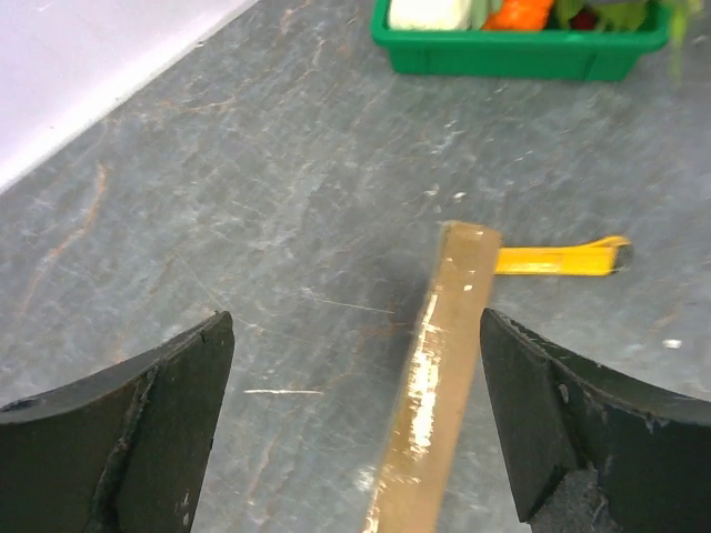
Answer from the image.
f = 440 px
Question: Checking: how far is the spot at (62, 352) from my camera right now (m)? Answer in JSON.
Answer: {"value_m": 0.42}

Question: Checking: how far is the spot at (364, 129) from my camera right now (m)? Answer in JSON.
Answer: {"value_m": 0.43}

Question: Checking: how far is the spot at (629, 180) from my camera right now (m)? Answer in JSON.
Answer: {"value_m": 0.37}

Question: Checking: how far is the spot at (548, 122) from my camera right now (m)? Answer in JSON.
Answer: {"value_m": 0.40}

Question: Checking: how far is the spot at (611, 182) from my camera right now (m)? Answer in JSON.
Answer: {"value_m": 0.37}

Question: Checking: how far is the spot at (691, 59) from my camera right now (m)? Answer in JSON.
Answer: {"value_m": 0.39}

